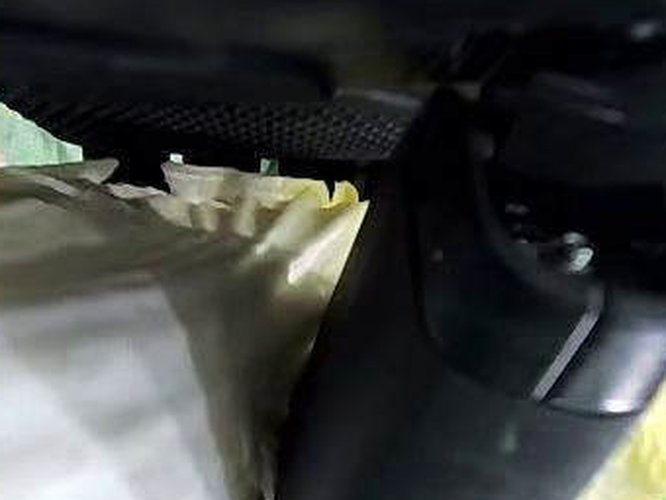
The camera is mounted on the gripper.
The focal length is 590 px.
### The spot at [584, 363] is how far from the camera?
0.052m

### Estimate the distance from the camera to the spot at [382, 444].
0.061m

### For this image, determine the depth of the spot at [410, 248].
0.055m

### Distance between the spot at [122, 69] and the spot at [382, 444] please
0.045m

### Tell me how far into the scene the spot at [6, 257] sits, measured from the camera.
0.073m

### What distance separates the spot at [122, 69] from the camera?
0.056m

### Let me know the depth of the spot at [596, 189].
0.055m

